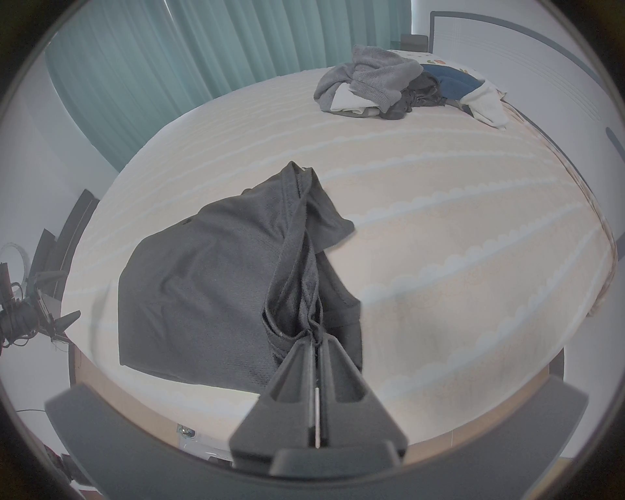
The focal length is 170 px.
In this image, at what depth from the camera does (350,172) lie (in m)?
0.200

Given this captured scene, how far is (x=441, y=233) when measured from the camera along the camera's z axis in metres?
0.144

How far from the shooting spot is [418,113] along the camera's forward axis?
10.46 inches

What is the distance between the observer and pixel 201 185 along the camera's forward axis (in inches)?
9.88

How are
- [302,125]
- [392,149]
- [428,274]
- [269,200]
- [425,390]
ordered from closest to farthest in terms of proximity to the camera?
[425,390]
[428,274]
[269,200]
[392,149]
[302,125]

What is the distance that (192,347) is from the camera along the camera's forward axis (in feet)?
0.411

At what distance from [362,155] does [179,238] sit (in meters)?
0.270

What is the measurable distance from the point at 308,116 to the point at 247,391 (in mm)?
451

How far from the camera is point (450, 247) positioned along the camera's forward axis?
136 millimetres

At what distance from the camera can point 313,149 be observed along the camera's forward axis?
0.773 ft

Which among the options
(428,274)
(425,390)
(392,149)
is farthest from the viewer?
(392,149)

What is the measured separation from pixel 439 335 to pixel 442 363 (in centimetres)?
2.3

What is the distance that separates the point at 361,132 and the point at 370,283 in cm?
25.1

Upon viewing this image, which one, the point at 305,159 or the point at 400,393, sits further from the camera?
the point at 305,159

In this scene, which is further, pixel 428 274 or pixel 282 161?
pixel 282 161

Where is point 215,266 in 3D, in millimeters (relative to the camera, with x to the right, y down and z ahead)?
(-101, 16, 160)

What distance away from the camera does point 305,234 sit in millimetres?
139

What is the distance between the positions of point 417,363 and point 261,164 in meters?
0.304

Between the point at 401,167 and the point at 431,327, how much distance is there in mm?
190

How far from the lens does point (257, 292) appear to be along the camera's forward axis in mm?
141

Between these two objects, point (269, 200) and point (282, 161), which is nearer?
point (269, 200)

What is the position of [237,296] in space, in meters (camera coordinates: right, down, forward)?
(-0.068, 0.042, 0.143)

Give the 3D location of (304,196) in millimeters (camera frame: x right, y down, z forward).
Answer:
(-7, -48, 148)
